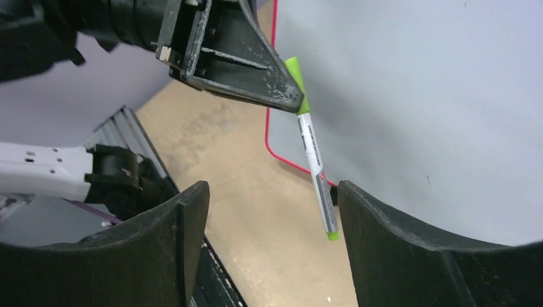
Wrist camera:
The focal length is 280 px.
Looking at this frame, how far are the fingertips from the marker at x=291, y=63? 100 millimetres
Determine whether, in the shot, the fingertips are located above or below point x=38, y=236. above
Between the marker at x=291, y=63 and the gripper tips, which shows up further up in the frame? the marker at x=291, y=63
